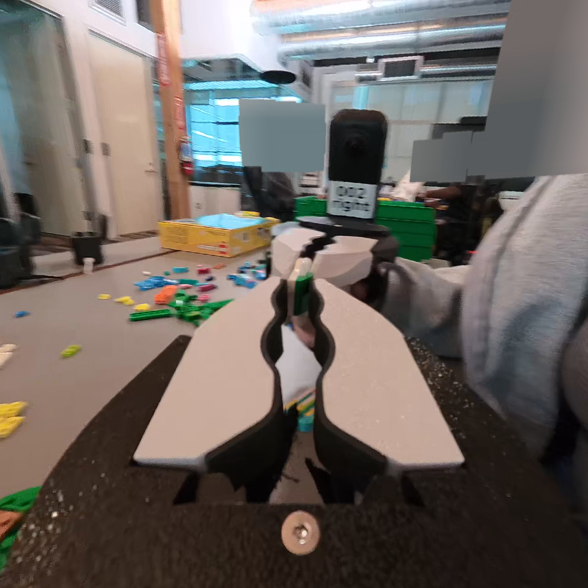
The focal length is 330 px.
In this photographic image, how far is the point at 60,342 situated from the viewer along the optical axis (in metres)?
0.327

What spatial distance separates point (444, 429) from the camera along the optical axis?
6.8 cm

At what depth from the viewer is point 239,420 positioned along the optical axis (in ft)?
0.228

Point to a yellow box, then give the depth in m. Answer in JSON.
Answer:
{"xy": [215, 239], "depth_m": 0.714}

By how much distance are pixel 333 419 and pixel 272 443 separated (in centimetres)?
1.4

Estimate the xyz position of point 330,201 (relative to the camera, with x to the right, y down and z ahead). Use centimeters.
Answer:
(3.2, -8.0, 28.9)

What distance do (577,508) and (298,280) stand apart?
0.278 m

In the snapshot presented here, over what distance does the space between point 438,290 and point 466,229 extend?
2935 mm

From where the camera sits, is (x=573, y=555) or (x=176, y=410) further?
(x=176, y=410)

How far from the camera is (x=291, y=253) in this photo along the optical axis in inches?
6.85

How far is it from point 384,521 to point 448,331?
0.318 m

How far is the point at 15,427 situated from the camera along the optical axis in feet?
0.705

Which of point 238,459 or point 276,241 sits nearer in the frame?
point 238,459

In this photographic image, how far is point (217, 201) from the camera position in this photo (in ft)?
15.650

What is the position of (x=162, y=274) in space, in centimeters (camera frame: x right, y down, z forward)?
(-22.6, -3.3, 57.2)

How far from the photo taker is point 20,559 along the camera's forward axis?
4.9 cm

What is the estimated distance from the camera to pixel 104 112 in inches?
168.22

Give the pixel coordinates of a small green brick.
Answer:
(303, 291)

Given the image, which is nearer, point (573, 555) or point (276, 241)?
point (573, 555)

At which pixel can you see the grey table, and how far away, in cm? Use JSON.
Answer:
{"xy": [76, 338], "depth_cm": 33.7}
